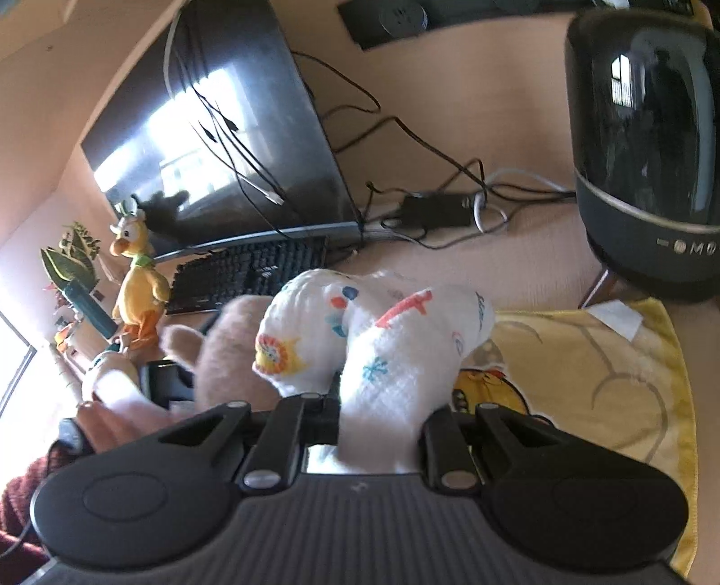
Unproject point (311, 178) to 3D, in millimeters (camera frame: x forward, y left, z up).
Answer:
(408, 63, 159)

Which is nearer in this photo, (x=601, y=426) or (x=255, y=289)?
(x=601, y=426)

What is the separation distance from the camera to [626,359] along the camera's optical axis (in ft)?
0.824

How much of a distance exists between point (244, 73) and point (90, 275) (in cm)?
89.8

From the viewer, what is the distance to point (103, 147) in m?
0.533

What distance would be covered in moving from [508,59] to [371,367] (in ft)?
1.451

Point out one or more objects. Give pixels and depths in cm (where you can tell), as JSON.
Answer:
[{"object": "yellow cartoon blanket", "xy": [584, 383], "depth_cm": 26.1}, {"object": "rounded black appliance", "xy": [644, 157]}, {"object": "power brick", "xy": [436, 210], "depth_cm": 50.1}, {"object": "dark monitor", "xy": [233, 135], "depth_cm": 40.7}, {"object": "black keyboard", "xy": [247, 273], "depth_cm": 57.2}, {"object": "beige desk", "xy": [450, 112], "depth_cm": 41.0}]

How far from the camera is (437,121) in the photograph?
1.408 ft

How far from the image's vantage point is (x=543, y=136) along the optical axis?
37.6cm

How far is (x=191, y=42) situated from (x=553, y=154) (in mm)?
535

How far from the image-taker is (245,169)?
44.3 centimetres

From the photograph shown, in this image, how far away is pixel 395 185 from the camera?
53.9 cm

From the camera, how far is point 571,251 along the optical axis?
37.3 cm

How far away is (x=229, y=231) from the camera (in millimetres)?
561

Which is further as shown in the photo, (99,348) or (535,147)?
(99,348)

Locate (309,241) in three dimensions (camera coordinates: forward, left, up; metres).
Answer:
(0.535, 0.082, 0.098)

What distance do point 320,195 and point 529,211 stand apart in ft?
1.032

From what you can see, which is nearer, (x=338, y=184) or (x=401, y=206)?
(x=338, y=184)
